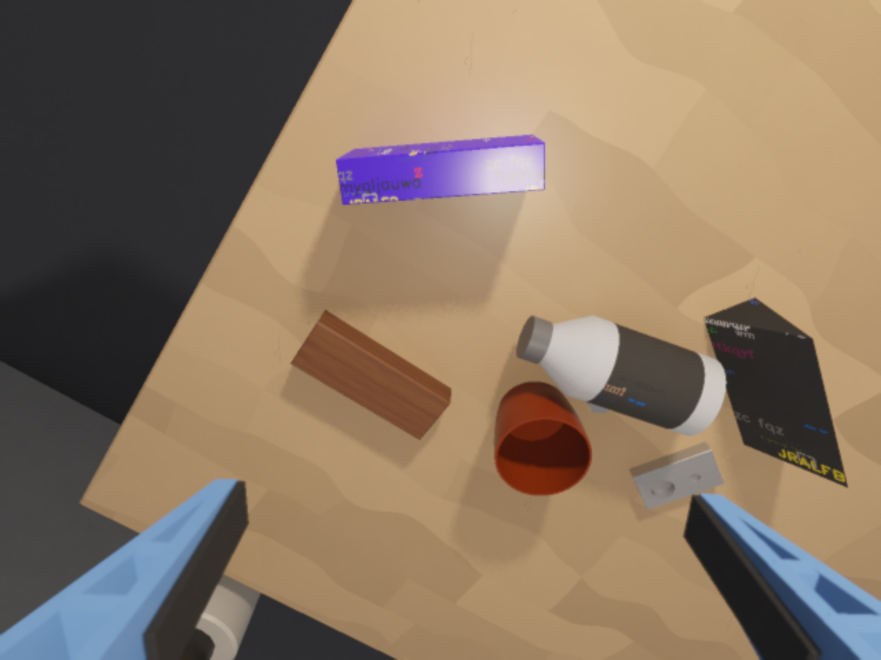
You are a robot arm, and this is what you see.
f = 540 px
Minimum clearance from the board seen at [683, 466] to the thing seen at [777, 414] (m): 0.025
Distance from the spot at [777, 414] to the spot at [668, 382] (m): 0.096
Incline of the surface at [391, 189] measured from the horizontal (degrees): 0
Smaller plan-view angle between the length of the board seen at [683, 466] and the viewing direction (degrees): 58
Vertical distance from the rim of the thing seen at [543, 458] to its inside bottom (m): 0.055
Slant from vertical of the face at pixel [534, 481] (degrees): 2
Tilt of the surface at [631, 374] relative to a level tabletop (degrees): 20
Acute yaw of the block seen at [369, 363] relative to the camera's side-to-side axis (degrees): 35
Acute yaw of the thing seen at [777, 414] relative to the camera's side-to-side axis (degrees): 64
